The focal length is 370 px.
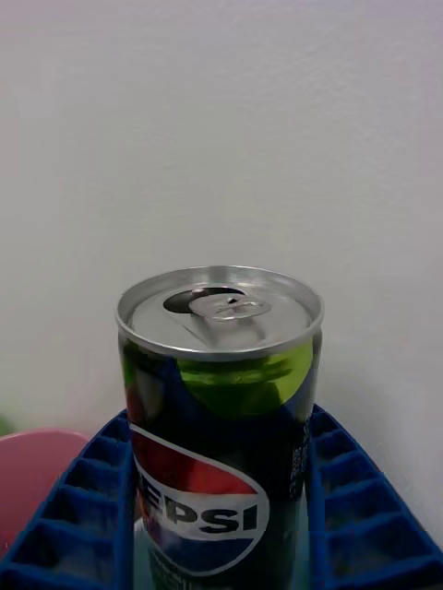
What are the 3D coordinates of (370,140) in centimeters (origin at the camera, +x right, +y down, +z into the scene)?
(6.7, -6.9, 15.8)

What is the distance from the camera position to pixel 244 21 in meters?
0.160

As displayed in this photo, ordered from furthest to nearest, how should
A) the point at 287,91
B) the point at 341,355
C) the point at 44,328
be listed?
1. the point at 44,328
2. the point at 341,355
3. the point at 287,91

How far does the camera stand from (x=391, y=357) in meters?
0.183

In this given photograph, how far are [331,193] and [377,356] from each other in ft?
0.281

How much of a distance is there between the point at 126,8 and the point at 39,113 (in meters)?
0.080

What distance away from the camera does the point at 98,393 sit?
284 millimetres

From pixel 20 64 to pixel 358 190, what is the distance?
20.4cm

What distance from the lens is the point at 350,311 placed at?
185mm

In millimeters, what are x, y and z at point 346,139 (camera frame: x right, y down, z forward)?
(58, -71, 162)

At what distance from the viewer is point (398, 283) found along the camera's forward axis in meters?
0.172

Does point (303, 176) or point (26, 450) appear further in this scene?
point (26, 450)

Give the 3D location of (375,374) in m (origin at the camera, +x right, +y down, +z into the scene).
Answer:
(0.083, 0.040, 0.190)

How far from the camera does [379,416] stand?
196mm

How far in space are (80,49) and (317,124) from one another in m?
0.133

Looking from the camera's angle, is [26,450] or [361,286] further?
[26,450]

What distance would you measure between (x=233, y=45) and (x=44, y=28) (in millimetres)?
110

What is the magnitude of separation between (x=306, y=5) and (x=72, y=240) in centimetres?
18.1

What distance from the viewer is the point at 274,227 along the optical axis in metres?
0.185

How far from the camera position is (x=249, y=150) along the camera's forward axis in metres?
0.177

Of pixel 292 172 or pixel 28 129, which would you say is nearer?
pixel 292 172

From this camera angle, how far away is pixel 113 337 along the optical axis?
0.255 meters

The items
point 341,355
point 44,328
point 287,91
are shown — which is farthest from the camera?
point 44,328
